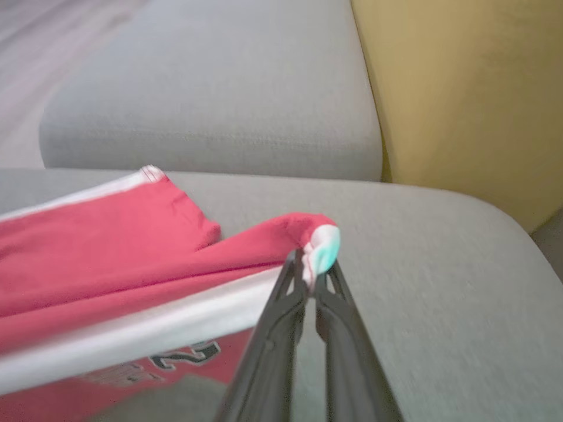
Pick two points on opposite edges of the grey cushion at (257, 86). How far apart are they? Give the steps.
Actual size ~ 51.2 cm
Edges: (68, 80), (370, 90)
Size in pixels = sqrt((370 - 68)**2 + (90 - 80)**2) = 302 px
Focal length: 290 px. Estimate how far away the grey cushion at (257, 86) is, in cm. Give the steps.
Distance from the camera = focal length * actual size / size in pixels = 290 * 51.2 / 302 = 49.2 cm
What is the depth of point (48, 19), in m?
1.45
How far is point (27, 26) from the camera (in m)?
1.38
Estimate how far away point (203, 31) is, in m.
0.56
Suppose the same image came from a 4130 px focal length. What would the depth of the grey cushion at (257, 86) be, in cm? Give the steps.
Distance from the camera = focal length * actual size / size in pixels = 4130 * 51.2 / 302 = 700.2 cm
